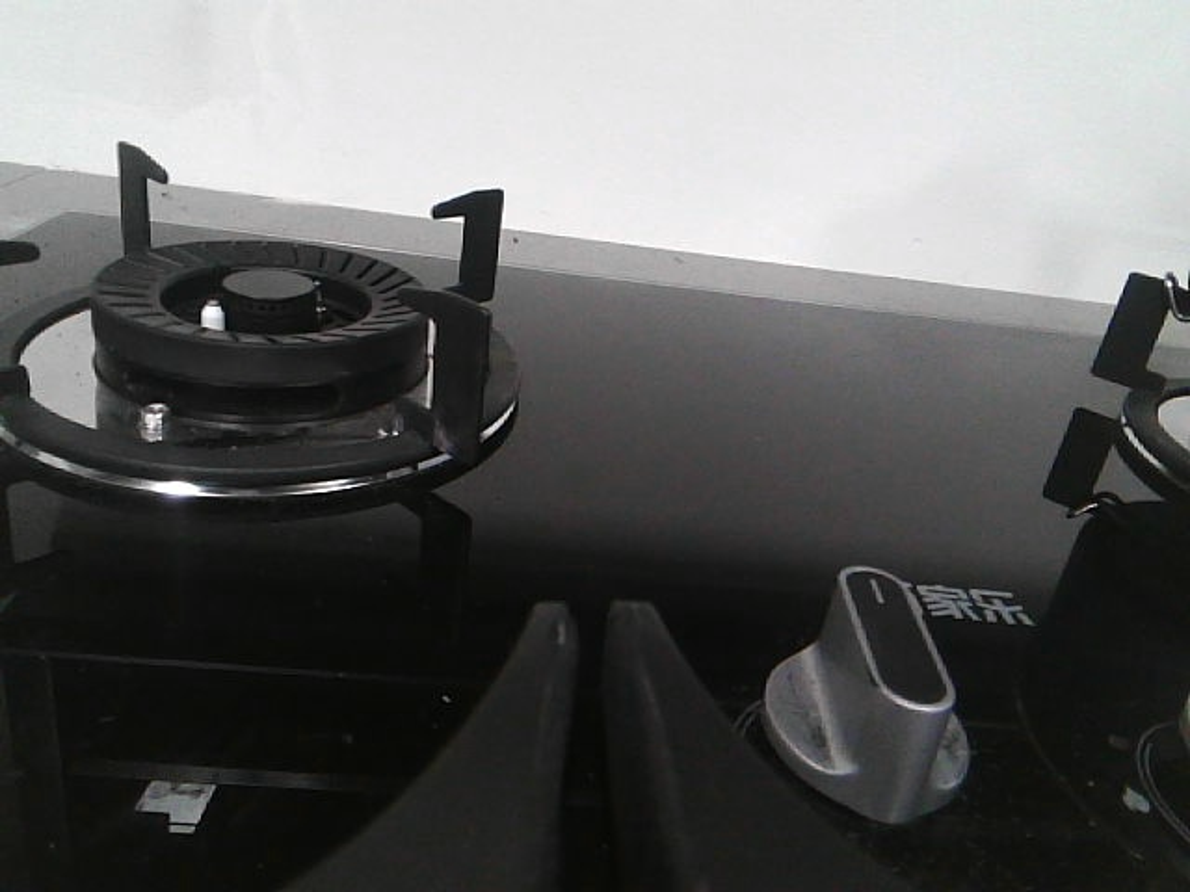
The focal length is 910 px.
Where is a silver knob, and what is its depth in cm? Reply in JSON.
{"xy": [861, 723], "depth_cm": 17.9}
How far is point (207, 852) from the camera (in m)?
0.163
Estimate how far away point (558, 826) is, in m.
0.070
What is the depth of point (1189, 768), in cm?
21.3
